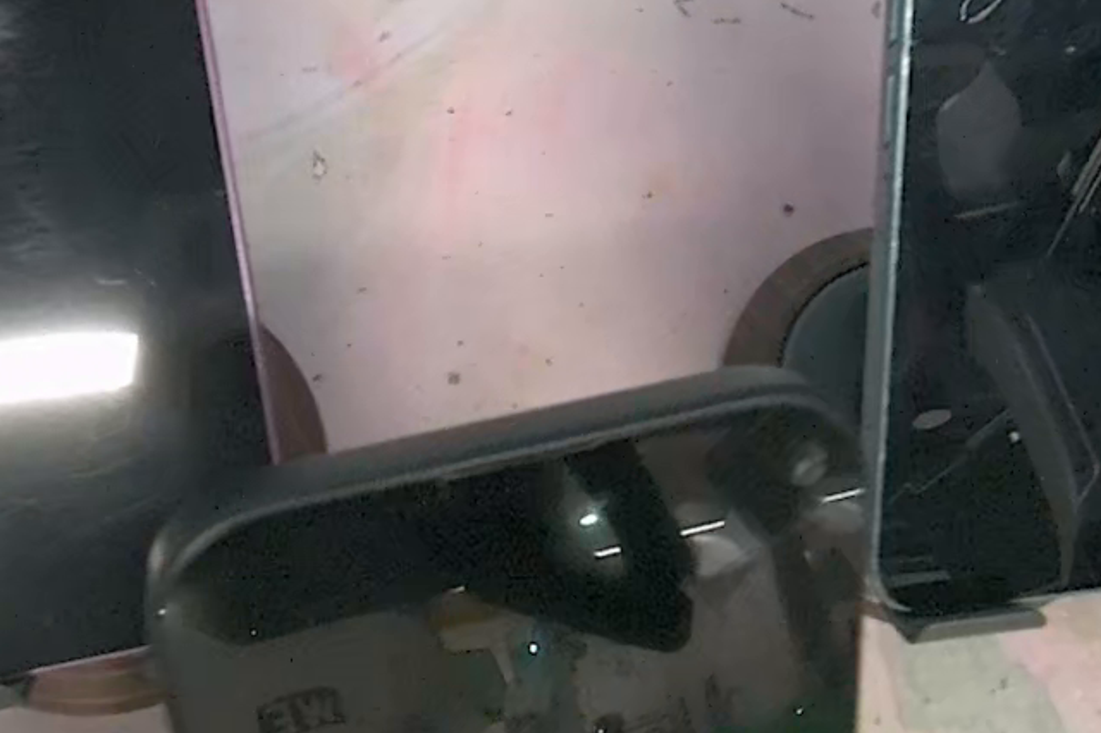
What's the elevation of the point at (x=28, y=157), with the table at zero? about 9.2 centimeters
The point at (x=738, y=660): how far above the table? about 12.8 centimeters
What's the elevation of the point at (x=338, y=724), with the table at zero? about 13.2 centimeters
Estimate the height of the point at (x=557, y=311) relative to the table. about 0.0 centimeters
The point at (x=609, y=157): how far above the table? about 0.0 centimeters
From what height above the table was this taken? about 24.3 centimeters
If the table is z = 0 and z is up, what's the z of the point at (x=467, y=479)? about 14.7 centimeters
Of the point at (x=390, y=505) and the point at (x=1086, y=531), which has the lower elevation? the point at (x=1086, y=531)
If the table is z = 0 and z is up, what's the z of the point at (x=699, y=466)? about 14.4 centimeters
